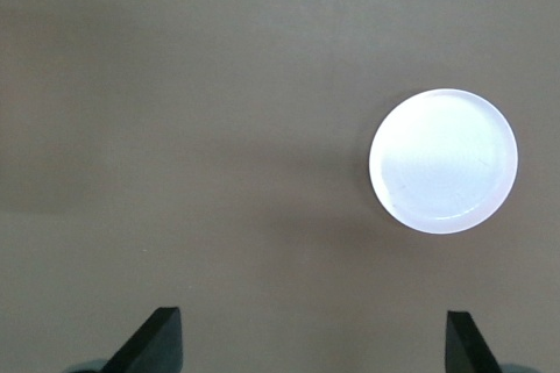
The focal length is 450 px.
Q1. Along the tool's pointing axis, how far past the tip is the spot at (445, 163)? Roughly is fine. Write numbers in words.
A1. forty-one centimetres

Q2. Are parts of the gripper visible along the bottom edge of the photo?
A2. Yes, two dark gripper fingers show at the bottom edge.

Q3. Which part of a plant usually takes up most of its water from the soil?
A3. The roots usually take up most of a plant's water from the soil.

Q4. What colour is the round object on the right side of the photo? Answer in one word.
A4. White

Q5. Across and up/down, how far is the spot at (445, 163) from where the TCP is pointing? Roughly is fine. Write numbers in words.
A5. right fourteen centimetres, then up zero centimetres

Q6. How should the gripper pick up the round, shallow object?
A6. Grip it gently by its rim and keep it level as you lift it.

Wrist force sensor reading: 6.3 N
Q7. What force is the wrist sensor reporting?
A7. The wrist sensor is reporting a force of 6.3 N.

